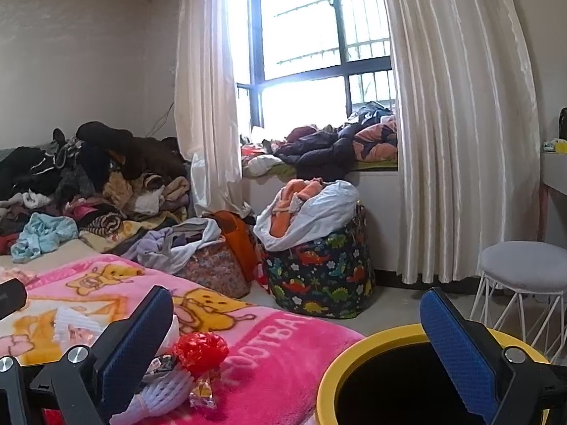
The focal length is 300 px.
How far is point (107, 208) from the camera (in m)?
1.580
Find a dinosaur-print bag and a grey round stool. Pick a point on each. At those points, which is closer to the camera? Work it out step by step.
Dinosaur-print bag: at (322, 277), depth ~ 129.2 cm
Grey round stool: at (550, 271), depth ~ 58.6 cm
Comparison: 58.6 < 129.2
Answer: grey round stool
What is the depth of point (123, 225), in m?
1.620
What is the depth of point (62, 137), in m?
1.729
